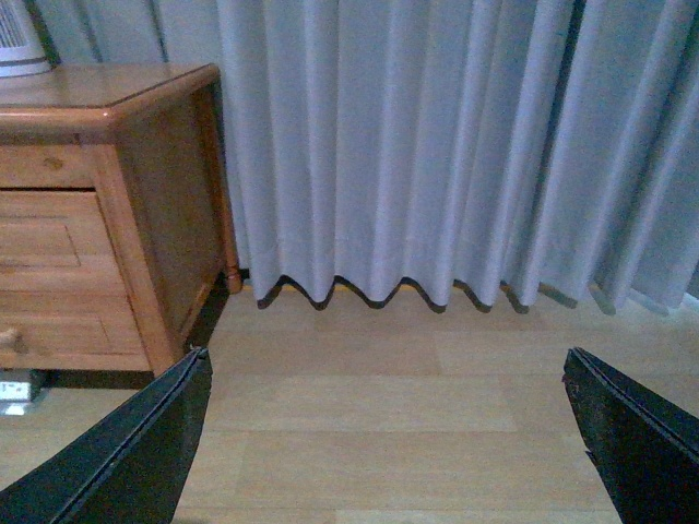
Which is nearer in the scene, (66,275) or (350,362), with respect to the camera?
(66,275)

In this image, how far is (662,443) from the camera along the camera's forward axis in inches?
2.87

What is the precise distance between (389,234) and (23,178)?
0.615 meters

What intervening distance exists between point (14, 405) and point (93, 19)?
69.7 cm

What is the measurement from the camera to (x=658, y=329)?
937 millimetres

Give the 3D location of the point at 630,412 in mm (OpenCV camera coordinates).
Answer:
(52, 27, 79)

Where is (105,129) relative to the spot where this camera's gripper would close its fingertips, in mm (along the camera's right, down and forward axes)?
(-281, -177, 381)

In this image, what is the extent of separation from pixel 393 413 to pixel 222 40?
68.7 cm

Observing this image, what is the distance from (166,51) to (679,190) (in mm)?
1013

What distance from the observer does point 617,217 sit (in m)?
0.950

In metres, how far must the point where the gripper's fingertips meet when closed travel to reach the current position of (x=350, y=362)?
0.775

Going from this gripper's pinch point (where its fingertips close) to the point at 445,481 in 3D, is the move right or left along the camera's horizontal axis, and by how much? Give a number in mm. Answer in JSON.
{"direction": "right", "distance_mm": 136}

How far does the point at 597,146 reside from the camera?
858 millimetres

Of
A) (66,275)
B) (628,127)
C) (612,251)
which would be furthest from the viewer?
(612,251)

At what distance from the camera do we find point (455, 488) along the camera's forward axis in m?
0.643

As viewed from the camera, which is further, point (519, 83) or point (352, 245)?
point (352, 245)

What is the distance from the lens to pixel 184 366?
9.1 centimetres

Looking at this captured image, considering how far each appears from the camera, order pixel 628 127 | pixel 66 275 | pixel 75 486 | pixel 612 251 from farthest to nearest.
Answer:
pixel 612 251, pixel 628 127, pixel 66 275, pixel 75 486

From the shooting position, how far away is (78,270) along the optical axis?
0.580 meters

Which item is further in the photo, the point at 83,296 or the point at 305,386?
the point at 305,386

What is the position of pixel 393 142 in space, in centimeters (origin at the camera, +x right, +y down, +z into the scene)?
(8.0, -22.8, 79.3)

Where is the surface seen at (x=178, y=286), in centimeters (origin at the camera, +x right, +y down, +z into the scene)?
(-27.1, 3.1, 68.8)

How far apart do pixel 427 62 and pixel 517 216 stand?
37.2 centimetres

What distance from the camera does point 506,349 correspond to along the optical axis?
2.890 feet

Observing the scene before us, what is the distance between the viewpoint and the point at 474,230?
3.255 ft

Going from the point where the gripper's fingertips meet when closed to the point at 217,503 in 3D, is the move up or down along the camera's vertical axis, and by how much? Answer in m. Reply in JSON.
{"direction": "down", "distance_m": 0.318}

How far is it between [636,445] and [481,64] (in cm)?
77.4
